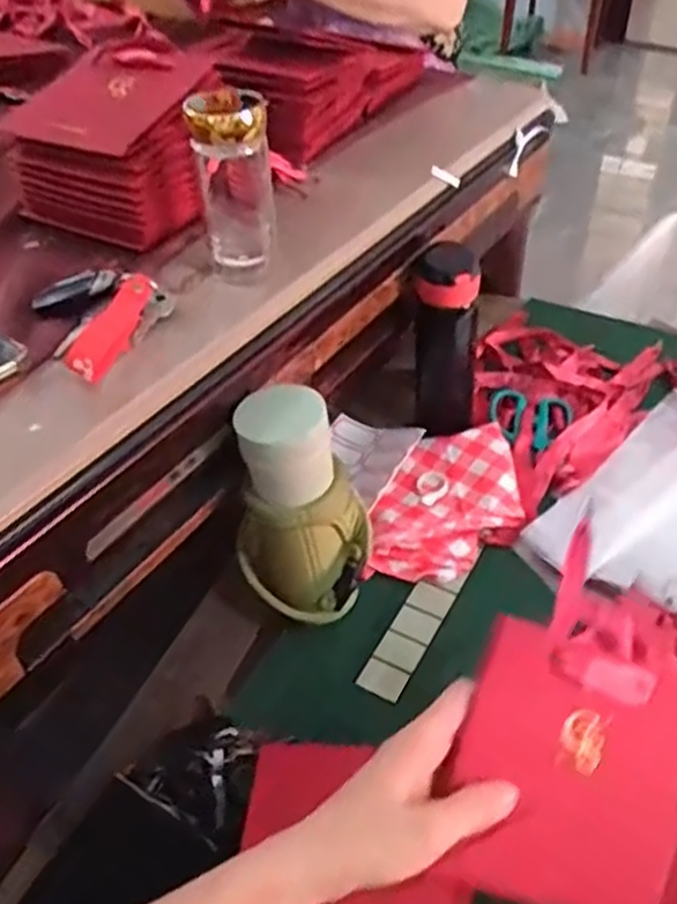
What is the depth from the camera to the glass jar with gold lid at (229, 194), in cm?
61.1
